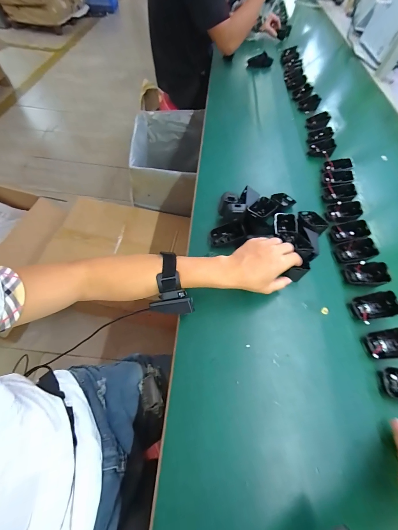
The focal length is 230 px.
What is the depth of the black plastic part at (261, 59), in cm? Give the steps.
Opposite edges: (247, 61), (273, 61)
True size ≈ 10.3 cm
Size in pixels = 273 − 247 = 26 px
Depth = focal length × true size / size in pixels = 230 × 10.3 / 26 = 91.1 cm
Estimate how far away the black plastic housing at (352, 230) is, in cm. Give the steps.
Opposite edges: (329, 236), (368, 226)
True size ≈ 8.7 cm
Size in pixels = √((368 − 329)² + (236 − 226)²) = 40 px
Depth = focal length × true size / size in pixels = 230 × 8.7 / 40 = 50.0 cm
